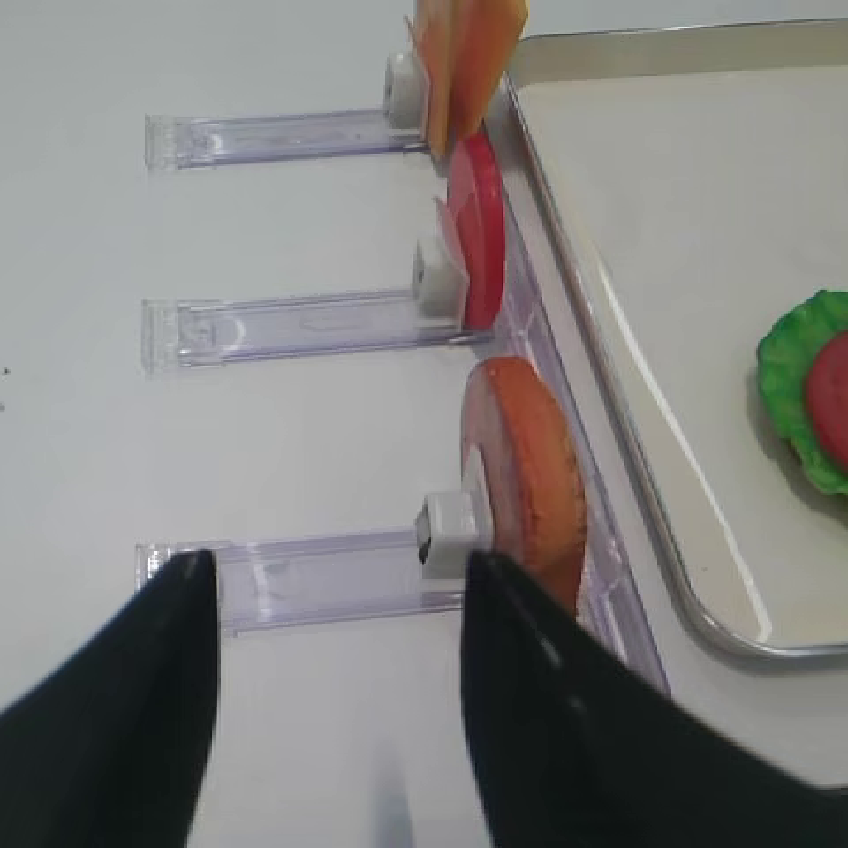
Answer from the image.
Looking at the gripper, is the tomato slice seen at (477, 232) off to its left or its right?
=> Right.
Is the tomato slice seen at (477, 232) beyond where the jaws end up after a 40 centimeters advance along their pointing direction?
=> No.
